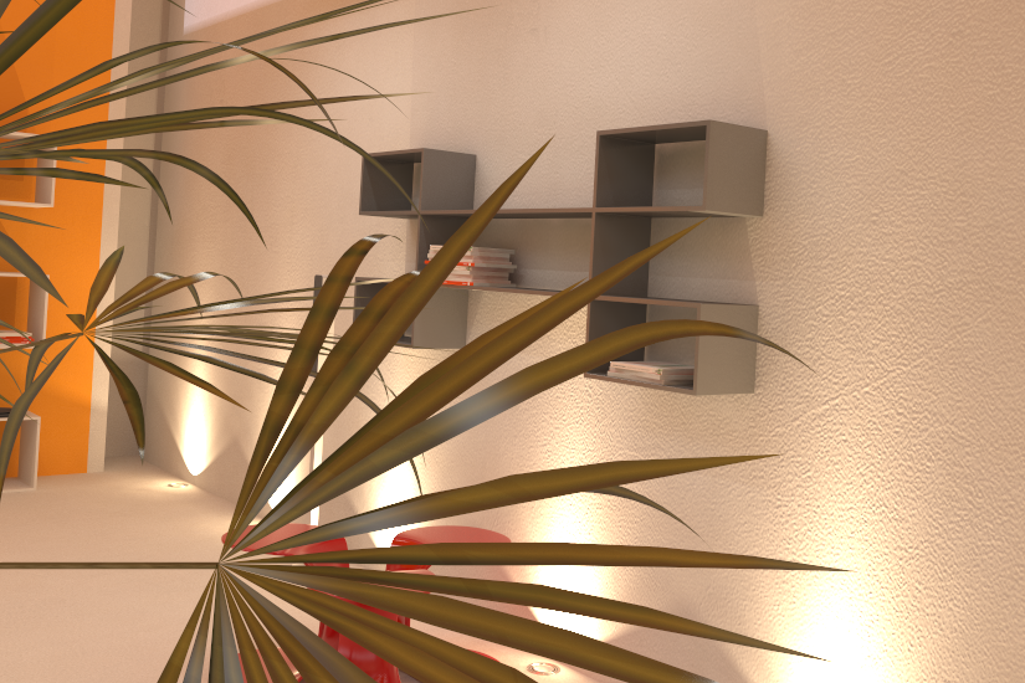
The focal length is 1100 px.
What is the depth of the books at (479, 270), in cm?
420.5
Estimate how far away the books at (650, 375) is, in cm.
340.4
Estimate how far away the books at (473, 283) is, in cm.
419.5
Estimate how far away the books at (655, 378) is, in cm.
341.1
